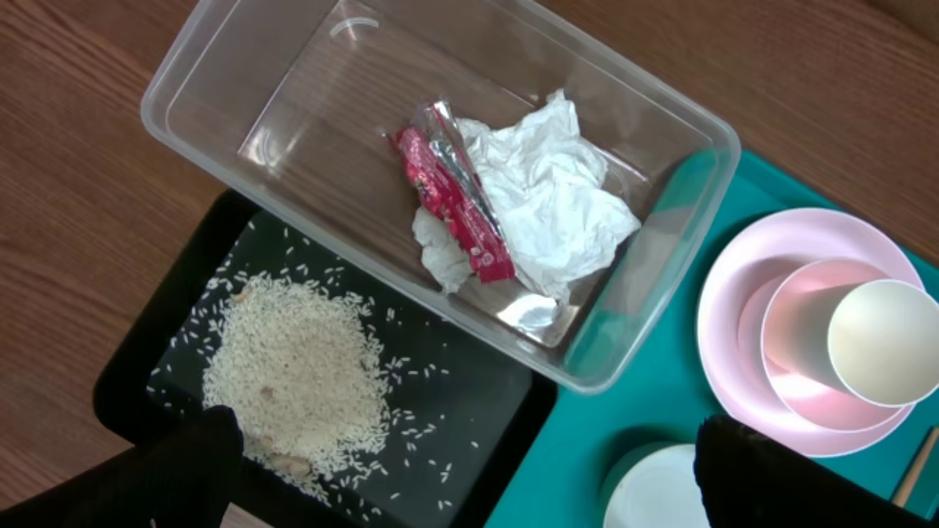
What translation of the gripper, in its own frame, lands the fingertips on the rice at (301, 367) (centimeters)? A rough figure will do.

13 cm left / 15 cm down / 21 cm forward.

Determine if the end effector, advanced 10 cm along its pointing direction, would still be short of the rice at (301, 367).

Yes.

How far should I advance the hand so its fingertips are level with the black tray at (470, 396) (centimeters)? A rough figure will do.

21 cm.

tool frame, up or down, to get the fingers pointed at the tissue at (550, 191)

Down.

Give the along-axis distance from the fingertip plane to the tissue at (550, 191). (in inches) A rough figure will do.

10 in.

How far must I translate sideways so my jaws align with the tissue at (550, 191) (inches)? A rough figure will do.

2 in right.

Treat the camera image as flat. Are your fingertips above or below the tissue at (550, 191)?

Below.

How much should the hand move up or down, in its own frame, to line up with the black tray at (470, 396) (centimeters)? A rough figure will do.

18 cm down.

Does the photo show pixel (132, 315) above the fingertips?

Yes.

